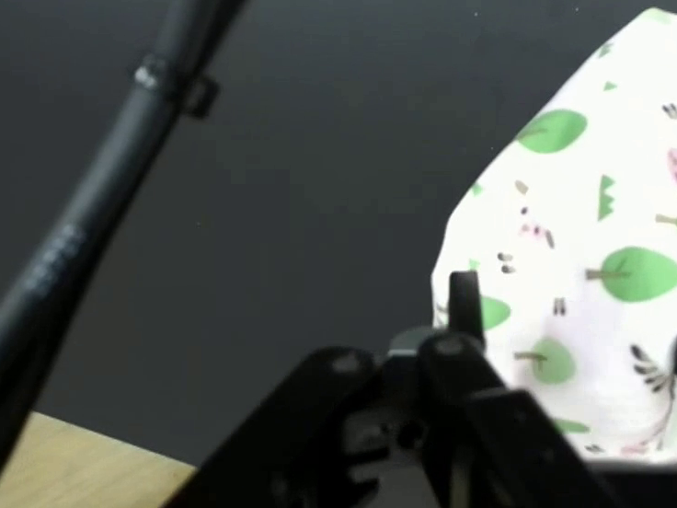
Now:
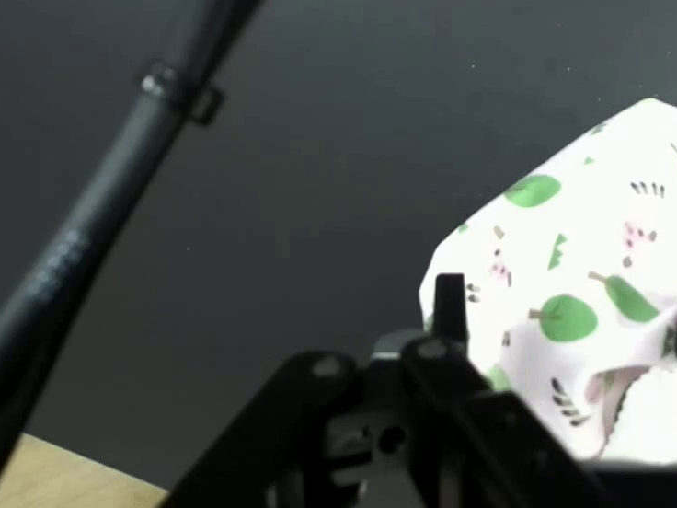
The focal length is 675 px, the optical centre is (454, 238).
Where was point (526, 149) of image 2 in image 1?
[538, 97]
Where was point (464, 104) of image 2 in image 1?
[470, 54]
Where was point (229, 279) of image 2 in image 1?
[244, 253]
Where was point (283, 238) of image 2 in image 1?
[295, 208]
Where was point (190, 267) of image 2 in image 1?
[204, 244]
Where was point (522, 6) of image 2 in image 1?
out of view
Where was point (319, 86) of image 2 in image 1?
[318, 47]
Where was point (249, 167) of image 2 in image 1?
[254, 137]
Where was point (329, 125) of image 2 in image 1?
[332, 87]
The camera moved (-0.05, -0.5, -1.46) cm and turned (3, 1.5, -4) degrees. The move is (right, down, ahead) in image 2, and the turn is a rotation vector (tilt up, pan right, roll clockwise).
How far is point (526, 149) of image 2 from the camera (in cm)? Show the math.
In image 1: (538, 97)
Lens distortion: small
Without the rotation = (538, 97) rotated by (-3, -1.5, 4) degrees = (528, 139)
Parallax in y = 139 − 149 = -10 px
Pixels from centre = 139 − 238 = -99 px
Depth = (focal length × move down − pixels from centre × move ahead) ÷ parallax = (675 × (-0.5) − (-99) × (-1.46)) ÷ (-10) = (-337.5 − 144.54) ÷ (-10) = -482.04 ÷ (-10) = 48.2 cm
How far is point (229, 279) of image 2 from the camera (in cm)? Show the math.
In image 1: (244, 253)
Lens distortion: small
Without the rotation = (244, 253) rotated by (-3, -1.5, 4) degrees = (222, 273)
Parallax in x = 222 − 229 = -7 px, too small to triangulate
Depth ≈ 51.2 cm
